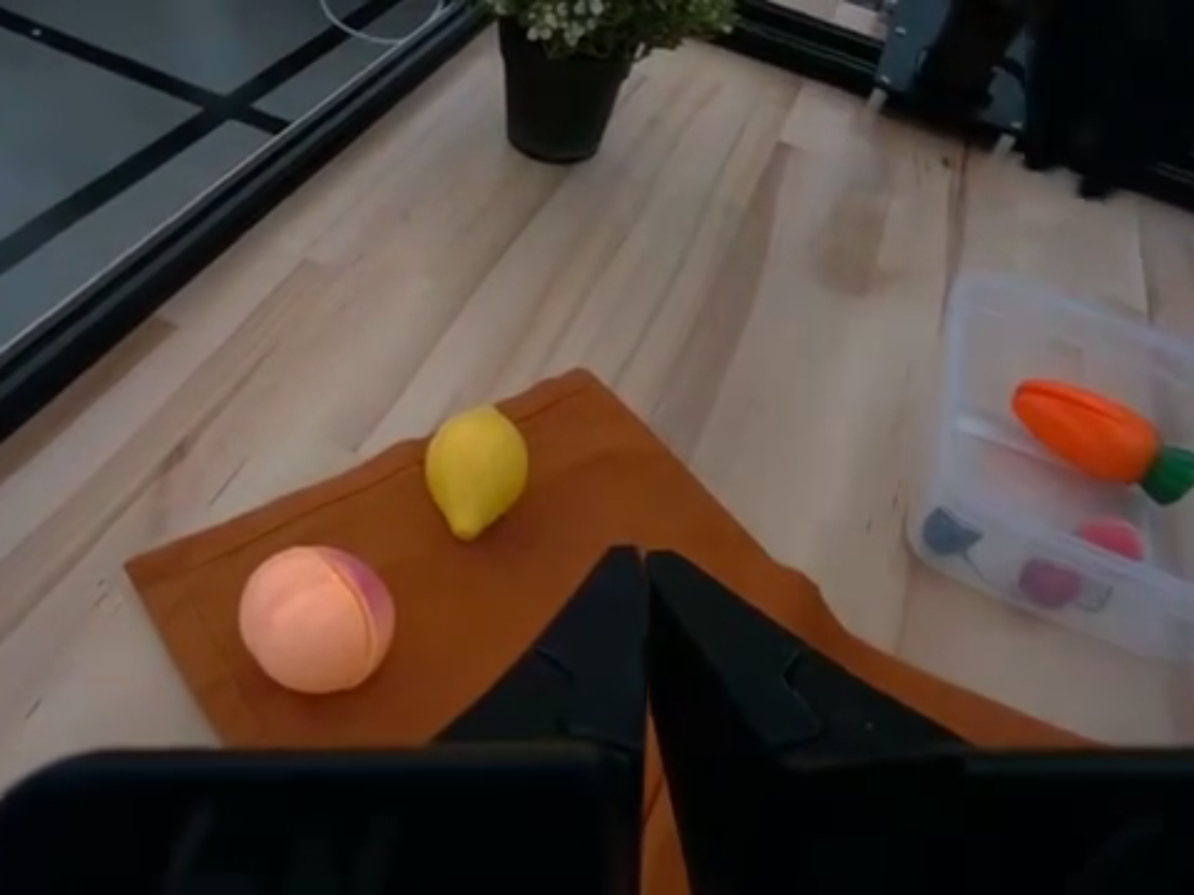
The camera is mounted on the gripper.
**gripper aperture needed for the lemon at (x=476, y=458)?
A: 0.07 m B: 0.10 m C: 0.04 m D: 0.14 m**
C

**what is distance of the lemon at (x=476, y=458) to the camera
A: 0.33 m B: 0.18 m C: 0.59 m D: 1.06 m**
A

**Compute the norm of the vector from the lemon at (x=476, y=458) to the cloth at (x=613, y=495).
A: 0.02 m B: 0.07 m C: 0.05 m D: 0.03 m**
B

**Estimate the distance between the camera and the cloth at (x=613, y=495).
A: 2.82 m B: 1.44 m C: 0.37 m D: 0.73 m**
C

